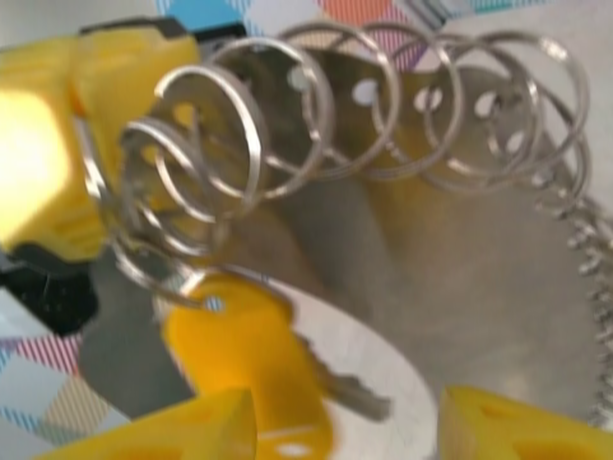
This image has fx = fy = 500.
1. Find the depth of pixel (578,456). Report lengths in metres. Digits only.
0.067
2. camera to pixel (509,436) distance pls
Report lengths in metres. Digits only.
0.069
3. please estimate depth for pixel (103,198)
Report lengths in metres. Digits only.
0.085
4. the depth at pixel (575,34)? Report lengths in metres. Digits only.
0.510
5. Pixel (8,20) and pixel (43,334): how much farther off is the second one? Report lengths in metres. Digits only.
0.134
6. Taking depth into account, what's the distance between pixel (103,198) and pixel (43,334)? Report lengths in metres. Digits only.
0.235
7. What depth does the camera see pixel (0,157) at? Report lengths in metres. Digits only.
0.090
